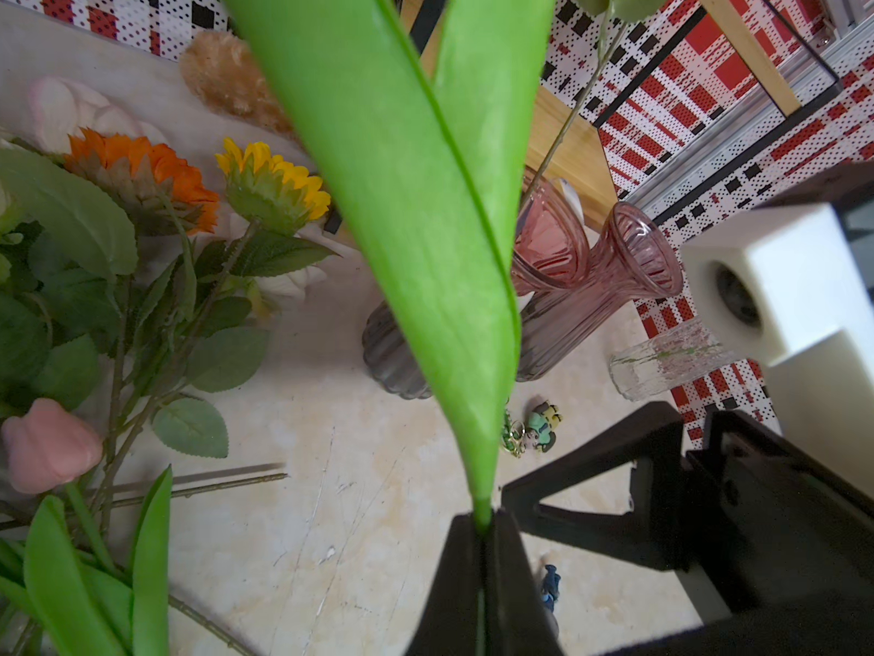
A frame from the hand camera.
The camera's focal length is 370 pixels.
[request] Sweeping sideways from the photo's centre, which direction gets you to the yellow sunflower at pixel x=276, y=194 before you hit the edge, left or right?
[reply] left
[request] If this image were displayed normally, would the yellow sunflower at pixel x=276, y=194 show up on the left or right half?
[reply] left
